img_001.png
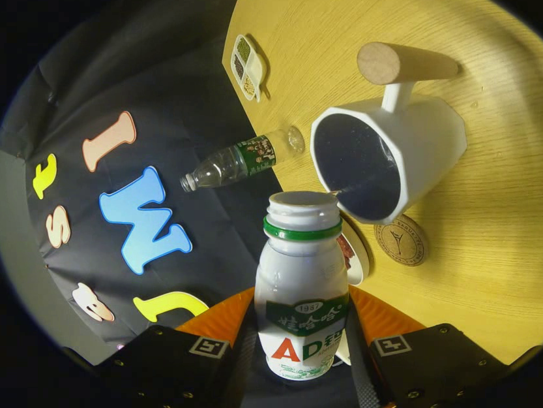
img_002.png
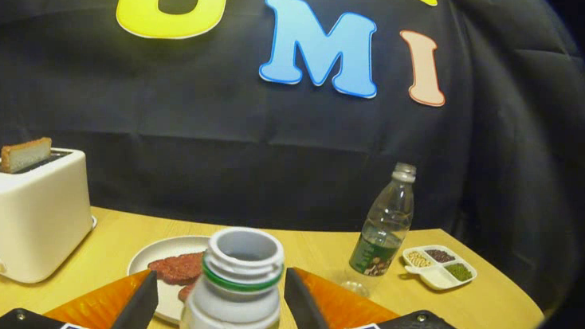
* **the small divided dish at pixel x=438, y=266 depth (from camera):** 16.5 inches
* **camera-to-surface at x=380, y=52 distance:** 26.9 inches
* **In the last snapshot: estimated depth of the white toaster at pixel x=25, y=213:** 6.7 inches
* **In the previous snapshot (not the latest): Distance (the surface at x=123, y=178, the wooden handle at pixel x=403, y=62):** 34.1 inches
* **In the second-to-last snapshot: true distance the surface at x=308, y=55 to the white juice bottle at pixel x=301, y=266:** 11.4 inches
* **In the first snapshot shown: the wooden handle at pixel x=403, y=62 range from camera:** 2.1 inches
